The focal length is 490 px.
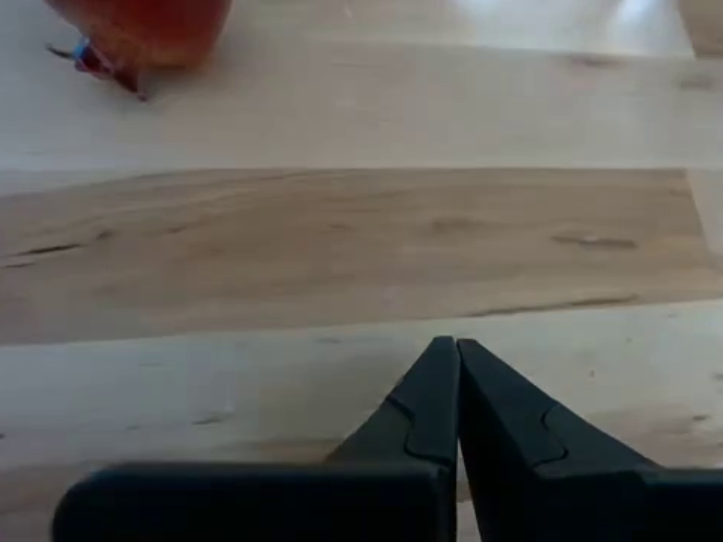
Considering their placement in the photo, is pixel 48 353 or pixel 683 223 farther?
pixel 683 223

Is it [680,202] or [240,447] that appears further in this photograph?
[680,202]

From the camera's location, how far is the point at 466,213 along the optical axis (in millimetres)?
140

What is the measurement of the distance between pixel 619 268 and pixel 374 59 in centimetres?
9.9

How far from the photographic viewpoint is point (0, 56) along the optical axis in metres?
0.140

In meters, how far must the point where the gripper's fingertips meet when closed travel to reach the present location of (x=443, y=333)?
0.021

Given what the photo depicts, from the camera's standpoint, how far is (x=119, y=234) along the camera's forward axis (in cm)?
12.8

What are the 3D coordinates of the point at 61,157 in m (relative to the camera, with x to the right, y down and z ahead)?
(-0.077, -0.029, 0.133)

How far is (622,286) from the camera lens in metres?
0.138

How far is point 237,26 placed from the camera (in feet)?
0.493

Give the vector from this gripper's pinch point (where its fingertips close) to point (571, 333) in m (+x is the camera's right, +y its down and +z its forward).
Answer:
(0.039, -0.002, 0.024)

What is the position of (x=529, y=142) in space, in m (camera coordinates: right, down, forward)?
(0.053, -0.040, 0.149)

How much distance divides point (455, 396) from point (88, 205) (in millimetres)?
106

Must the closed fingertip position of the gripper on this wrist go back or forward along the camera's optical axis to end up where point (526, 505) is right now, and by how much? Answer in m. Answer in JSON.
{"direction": "back", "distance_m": 0.052}

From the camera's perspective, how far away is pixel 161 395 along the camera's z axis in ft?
0.386

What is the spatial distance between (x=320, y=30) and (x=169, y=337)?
0.102 metres

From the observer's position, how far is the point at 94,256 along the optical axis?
12.6 centimetres

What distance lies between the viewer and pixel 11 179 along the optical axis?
0.130 meters

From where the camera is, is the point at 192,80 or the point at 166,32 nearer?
the point at 166,32

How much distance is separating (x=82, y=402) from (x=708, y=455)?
0.161 meters

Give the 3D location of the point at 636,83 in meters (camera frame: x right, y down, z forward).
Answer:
(0.096, -0.065, 0.161)

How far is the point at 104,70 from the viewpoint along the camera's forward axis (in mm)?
124

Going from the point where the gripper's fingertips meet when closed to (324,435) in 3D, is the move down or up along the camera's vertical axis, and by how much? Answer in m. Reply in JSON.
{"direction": "down", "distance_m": 0.020}

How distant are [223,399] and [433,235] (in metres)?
0.069
